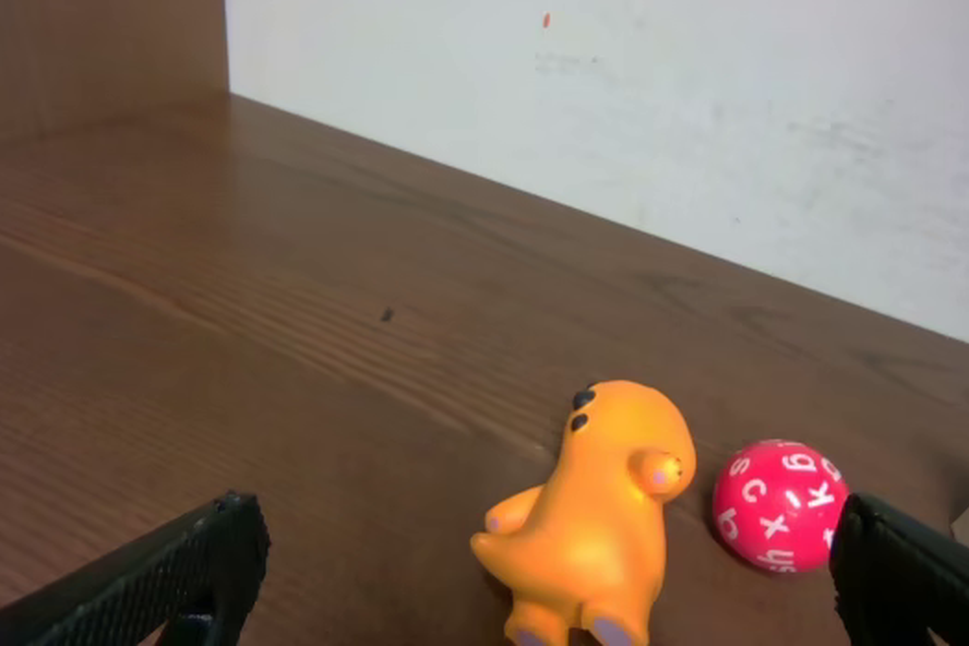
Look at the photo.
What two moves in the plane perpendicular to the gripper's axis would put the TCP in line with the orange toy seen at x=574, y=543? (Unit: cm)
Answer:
1.3 cm to the right and 10.1 cm down
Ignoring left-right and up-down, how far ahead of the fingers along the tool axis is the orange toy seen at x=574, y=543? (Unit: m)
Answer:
0.091 m
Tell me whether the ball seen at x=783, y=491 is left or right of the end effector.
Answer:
Right
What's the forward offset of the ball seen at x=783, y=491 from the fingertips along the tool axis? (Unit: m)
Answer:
0.146 m
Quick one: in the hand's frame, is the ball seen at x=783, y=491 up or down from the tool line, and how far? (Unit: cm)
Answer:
12.7 cm down
